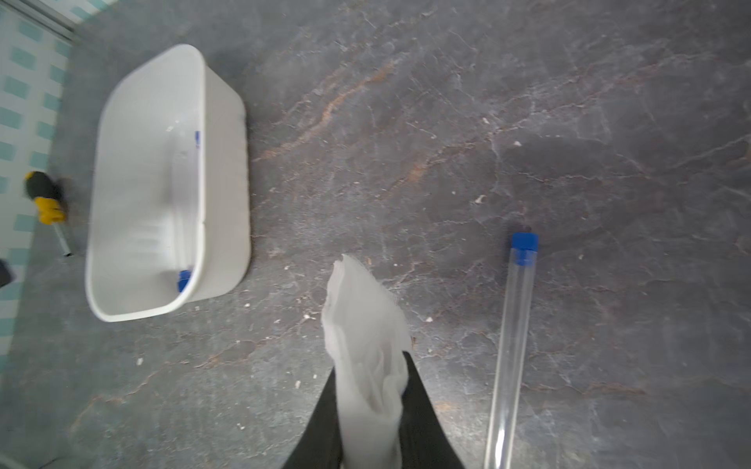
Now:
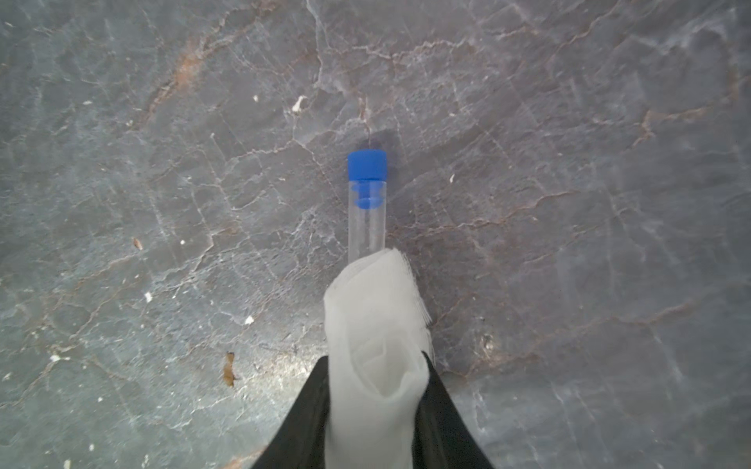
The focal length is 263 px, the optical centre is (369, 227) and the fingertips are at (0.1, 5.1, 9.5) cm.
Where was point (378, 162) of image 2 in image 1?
[533, 240]
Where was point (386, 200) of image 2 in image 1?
[535, 263]
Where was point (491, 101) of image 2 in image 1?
[612, 214]
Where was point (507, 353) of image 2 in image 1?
[619, 385]
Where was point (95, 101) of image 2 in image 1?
[361, 182]
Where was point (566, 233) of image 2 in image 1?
[670, 307]
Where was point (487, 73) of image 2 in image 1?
[610, 197]
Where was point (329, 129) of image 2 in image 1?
[498, 215]
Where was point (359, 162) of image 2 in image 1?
[520, 238]
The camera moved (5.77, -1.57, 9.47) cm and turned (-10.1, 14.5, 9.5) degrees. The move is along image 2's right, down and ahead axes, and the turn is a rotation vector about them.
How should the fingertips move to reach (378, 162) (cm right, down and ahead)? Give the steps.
In image 1: (533, 240)
Lens distortion: small
Without the rotation = (533, 240) rotated by (10.1, -14.5, -9.5) degrees = (450, 175)
Disparity in x = 450 − 378 = 72 px
Pixels from centre = 450 − 369 = 81 px
Depth = (focal length × move right − pixels from centre × move ahead) ÷ disparity = (263 × 5.77 − 81 × 9.47) ÷ 72 = (1517.51 − 767.07) ÷ 72 = 750.44 ÷ 72 = 10.4 cm
Right of the camera ≈ 0.4 cm
Down from the camera ≈ -2.4 cm
From the fingertips = (right, down, depth) − fingertips = (0.4, -2.4, 10.4) − (0.1, 5.1, 9.5) = (0.3, -7.5, 0.9) cm
Between the fingers? no
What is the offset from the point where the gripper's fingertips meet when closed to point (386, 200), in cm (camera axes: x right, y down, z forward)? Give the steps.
In image 1: (535, 263)
Lens distortion: small
Without the rotation = (535, 263) rotated by (10.1, -14.5, -9.5) degrees = (453, 195)
Disparity in x = 453 − 386 = 67 px
Pixels from centre = 453 − 369 = 84 px
Depth = (focal length × move right − pixels from centre × move ahead) ÷ disparity = (263 × 5.77 − 84 × 9.47) ÷ 67 = (1517.51 − 795.48) ÷ 67 = 722.03 ÷ 67 = 10.8 cm
Right of the camera = (x − centre x) × depth ÷ focal length = (386 − 369) × 10.8 ÷ 263 = 0.7 cm
Down from the camera = (y − centre y) × depth ÷ focal length = (200 − 227) × 10.8 ÷ 263 = -1.1 cm
From the fingertips = (right, down, depth) − fingertips = (0.7, -1.1, 10.8) − (0.1, 5.1, 9.5) = (0.6, -6.2, 1.3) cm
Between the fingers? no
